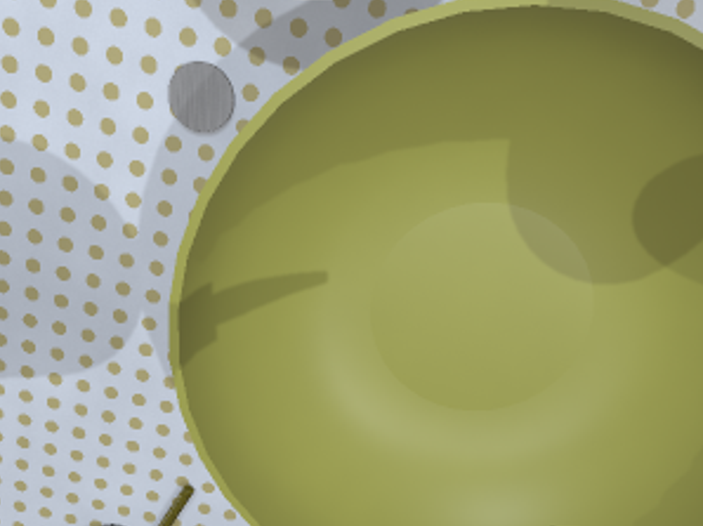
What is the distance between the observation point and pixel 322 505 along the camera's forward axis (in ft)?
0.78

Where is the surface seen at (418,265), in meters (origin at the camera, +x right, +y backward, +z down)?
(0.024, -0.237, 0.002)

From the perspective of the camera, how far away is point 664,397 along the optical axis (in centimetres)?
23.3

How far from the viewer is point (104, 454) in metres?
0.27

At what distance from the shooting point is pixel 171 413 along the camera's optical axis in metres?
0.27

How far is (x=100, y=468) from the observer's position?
274 mm

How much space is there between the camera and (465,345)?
244 mm

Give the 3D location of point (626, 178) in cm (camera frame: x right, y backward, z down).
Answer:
(8.8, -21.8, -2.6)

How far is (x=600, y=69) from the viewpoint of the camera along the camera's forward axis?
0.19 metres

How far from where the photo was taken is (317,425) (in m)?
0.24
